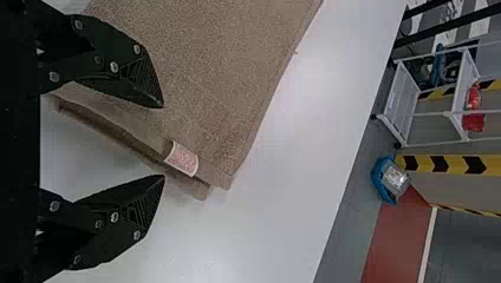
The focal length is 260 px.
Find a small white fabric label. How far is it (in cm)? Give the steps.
Location: (181, 159)
Edge pixels: (170, 153), (198, 166)
Apparent size = sqrt((198 - 170)^2 + (166 - 153)^2) = 31 px
Actual size ≈ 2.4 cm
Depth = focal length * actual size / apparent size = 260 * 2.4 / 31 = 20.1 cm
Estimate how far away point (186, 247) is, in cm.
22.4
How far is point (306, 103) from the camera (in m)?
0.317
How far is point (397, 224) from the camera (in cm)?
201.1
